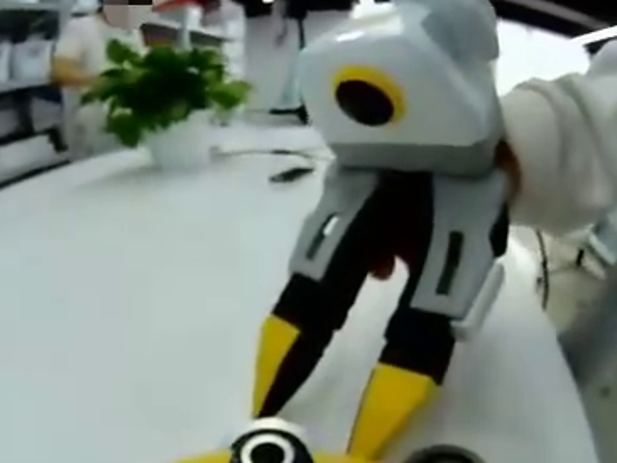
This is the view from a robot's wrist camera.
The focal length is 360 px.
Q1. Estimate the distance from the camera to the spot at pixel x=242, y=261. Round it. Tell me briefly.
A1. 0.31 m from the camera.

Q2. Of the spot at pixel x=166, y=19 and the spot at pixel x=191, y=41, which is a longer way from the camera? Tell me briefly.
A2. Probably the spot at pixel x=191, y=41.

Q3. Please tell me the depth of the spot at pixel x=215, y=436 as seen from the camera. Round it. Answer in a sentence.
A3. It's roughly 0.14 m from the lens.

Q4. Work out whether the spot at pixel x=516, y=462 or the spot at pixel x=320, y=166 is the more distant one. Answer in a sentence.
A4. The spot at pixel x=320, y=166 is further.

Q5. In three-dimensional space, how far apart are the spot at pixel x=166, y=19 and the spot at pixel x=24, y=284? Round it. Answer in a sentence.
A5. It comes to 3.63 m.

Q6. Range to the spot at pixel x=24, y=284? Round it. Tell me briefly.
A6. Approximately 0.26 m.

